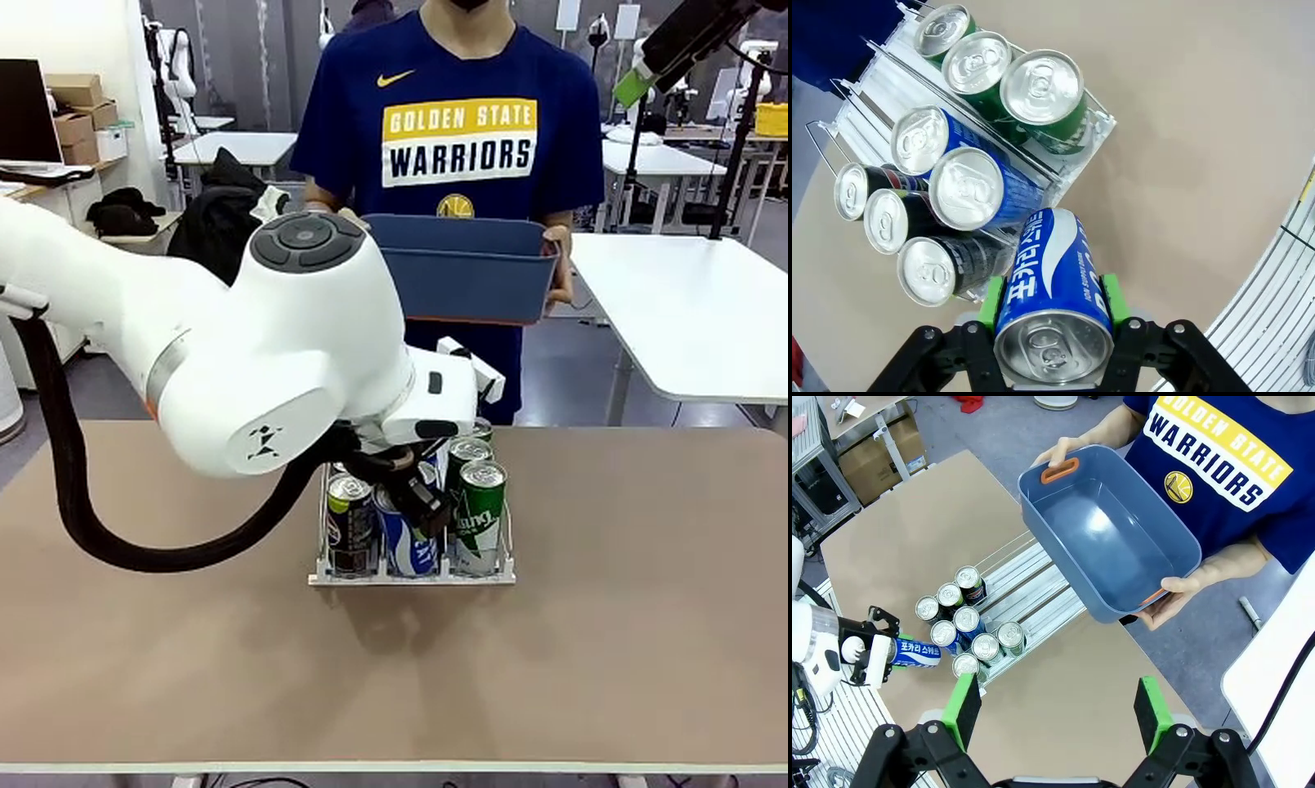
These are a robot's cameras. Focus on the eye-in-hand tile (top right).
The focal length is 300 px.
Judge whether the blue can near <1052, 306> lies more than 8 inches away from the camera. Nope
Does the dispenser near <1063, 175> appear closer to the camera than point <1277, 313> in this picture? Yep
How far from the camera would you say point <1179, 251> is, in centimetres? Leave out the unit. 28.7
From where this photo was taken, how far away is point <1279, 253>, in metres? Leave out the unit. 0.380
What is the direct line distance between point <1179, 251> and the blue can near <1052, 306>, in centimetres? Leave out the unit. 23.0
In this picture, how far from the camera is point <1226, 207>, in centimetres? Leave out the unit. 28.1
